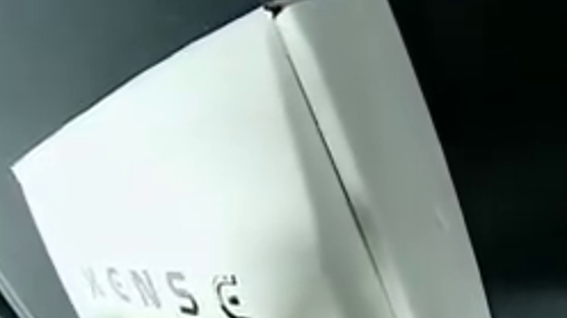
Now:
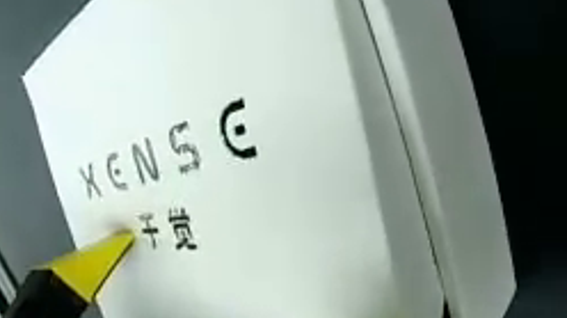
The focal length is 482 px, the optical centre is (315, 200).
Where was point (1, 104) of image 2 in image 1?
out of view
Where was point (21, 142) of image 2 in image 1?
[19, 196]
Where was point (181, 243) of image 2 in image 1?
out of view
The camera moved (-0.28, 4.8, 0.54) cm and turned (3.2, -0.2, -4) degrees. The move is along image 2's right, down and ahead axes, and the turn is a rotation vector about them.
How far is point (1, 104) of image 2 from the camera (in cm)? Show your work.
Same point in image 1: out of view, so can't triangulate
Depth by eye ≈ 35.2 cm
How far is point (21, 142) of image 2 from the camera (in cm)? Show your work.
Same point in image 1: (19, 196)
Lens distortion: too large to triangulate
Depth by eye ≈ 35.4 cm
